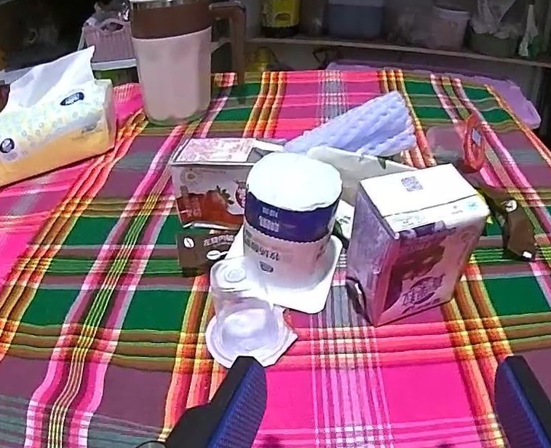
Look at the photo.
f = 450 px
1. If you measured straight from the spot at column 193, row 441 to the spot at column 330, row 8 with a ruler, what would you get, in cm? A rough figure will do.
128 centimeters
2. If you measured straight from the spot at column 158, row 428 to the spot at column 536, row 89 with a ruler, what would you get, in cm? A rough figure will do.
152 centimeters
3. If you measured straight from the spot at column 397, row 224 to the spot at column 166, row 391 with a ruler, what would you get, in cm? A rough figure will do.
13 centimeters
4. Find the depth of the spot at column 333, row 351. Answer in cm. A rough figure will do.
21 centimeters
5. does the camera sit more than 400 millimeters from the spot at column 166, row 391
No
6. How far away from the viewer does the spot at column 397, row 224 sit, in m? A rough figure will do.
0.18 meters
